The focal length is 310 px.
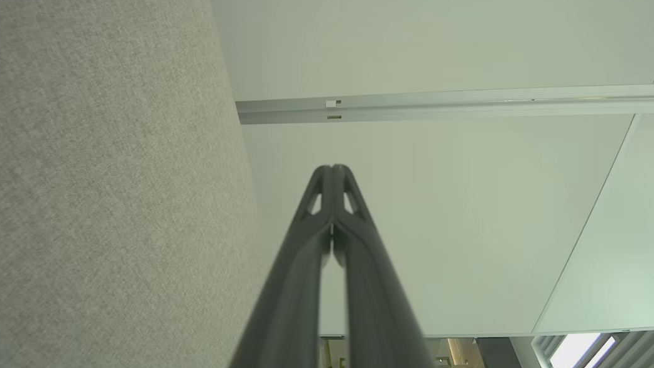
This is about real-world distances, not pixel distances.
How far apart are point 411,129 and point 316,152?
0.804 ft

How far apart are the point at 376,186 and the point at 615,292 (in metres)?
0.937

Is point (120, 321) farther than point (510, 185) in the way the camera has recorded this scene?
No

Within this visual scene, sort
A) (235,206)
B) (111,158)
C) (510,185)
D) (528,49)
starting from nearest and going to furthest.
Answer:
(111,158), (235,206), (528,49), (510,185)

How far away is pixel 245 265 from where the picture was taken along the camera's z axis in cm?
41.5

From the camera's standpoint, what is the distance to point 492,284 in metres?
1.044

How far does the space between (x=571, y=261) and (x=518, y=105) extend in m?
0.600

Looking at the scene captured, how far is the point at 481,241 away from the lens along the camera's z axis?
94.6cm

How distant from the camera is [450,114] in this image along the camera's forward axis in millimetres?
709

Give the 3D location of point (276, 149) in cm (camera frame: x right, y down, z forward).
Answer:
(-13.1, -9.3, 79.7)

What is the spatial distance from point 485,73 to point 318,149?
16.59 inches

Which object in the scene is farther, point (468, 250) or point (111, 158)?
point (468, 250)

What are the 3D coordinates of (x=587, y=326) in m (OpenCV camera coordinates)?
(0.966, 0.532, 1.145)

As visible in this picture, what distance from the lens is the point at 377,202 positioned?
877 mm

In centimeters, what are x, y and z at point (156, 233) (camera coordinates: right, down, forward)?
(-12.6, 3.6, 22.8)

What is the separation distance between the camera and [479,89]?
0.665 m

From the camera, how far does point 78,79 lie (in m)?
0.157

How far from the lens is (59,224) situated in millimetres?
152

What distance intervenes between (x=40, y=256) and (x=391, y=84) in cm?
65.3

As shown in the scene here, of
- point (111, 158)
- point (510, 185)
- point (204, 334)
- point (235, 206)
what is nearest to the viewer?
point (111, 158)

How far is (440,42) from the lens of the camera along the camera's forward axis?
0.612 m

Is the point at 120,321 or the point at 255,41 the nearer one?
the point at 120,321

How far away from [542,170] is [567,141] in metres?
0.091
